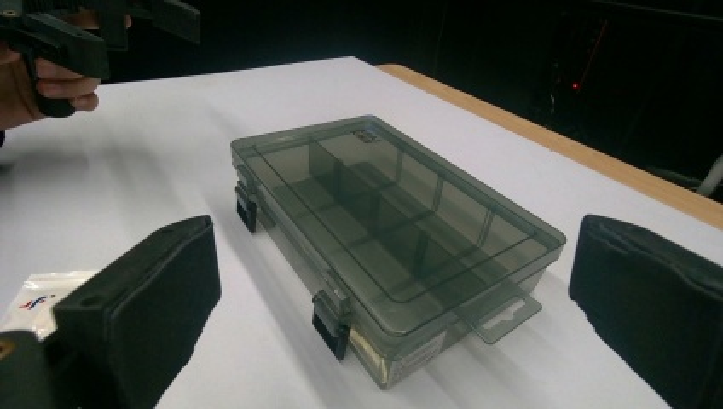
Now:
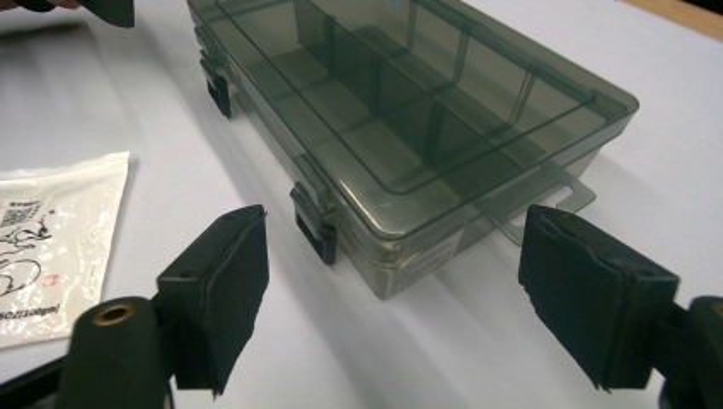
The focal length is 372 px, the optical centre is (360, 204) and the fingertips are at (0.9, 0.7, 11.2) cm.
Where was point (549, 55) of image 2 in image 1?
[503, 199]
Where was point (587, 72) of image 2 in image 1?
[530, 213]
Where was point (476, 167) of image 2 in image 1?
[454, 283]
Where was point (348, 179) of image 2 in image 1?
[363, 289]
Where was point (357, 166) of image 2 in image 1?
[368, 278]
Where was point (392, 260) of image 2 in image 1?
[395, 353]
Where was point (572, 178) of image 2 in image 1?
[524, 292]
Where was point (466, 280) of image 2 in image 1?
[449, 374]
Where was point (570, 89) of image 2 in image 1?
[519, 224]
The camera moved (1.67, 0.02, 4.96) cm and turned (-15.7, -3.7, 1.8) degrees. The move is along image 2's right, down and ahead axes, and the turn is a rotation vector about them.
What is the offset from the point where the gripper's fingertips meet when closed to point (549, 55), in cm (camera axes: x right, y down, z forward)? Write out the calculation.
Match in image 1: (503, 199)
Lens distortion: small
Corrected for the turn = (503, 199) rotated by (15.7, 3.7, -1.8) degrees = (537, 87)
Parallax in y = 87 - 55 = 32 px
Pixels from centre = 87 - 204 = -117 px
Depth = (focal length * move down - pixels from centre * move ahead) / parallax = (372 * 0.02 - (-117) * 4.96) / 32 = (7.44 - (-580.32)) / 32 = 587.76 / 32 = 18.4 cm
Right of the camera = (x - centre x) * depth / focal length = (549 - 360) * 18.4 / 372 = 9.3 cm
Down from the camera = (y - centre y) * depth / focal length = (55 - 204) * 18.4 / 372 = -7.4 cm
From the fingertips = (right, down, depth) - fingertips = (9.3, -7.4, 18.4) - (0.9, 0.7, 11.2) = (8.4, -8.1, 7.2) cm
If I closed now, would that point be between the fingertips? no
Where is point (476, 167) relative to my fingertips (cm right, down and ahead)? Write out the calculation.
Match in image 1: (454, 283)
Lens distortion: small, but the shift is too small to rely on once the turn is undone
Depth by eye ≈ 12.9 cm
Right of the camera = (x - centre x) * depth / focal length = (476 - 360) * 12.9 / 372 = 4.0 cm
Down from the camera = (y - centre y) * depth / focal length = (167 - 204) * 12.9 / 372 = -1.3 cm
From the fingertips = (right, down, depth) - fingertips = (4.0, -1.3, 12.9) - (0.9, 0.7, 11.2) = (3.1, -2.0, 1.7) cm
If I closed now, would that point be between the fingertips? no
